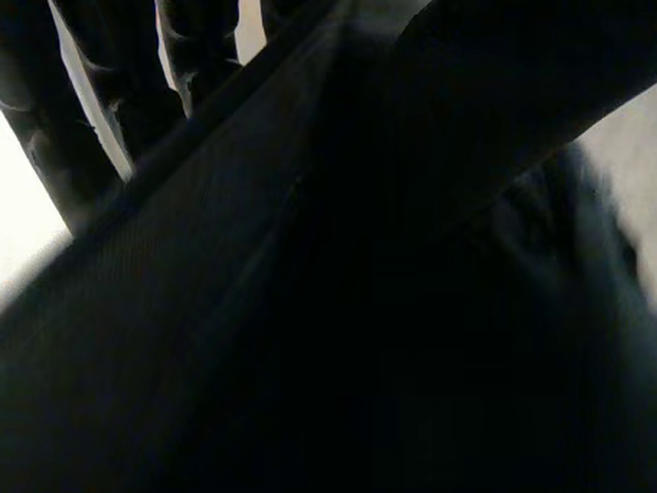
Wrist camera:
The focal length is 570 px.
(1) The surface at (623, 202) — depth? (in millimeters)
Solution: Approx. 572 millimeters.
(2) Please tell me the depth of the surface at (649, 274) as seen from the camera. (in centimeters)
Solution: Approx. 57.2 centimeters.
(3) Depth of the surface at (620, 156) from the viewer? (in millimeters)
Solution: Approx. 571 millimeters.
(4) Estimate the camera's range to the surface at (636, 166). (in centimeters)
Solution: Approx. 56.9 centimeters.
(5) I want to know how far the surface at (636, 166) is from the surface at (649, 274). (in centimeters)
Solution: Approx. 10.5 centimeters.
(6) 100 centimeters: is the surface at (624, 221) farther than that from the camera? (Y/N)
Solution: N.
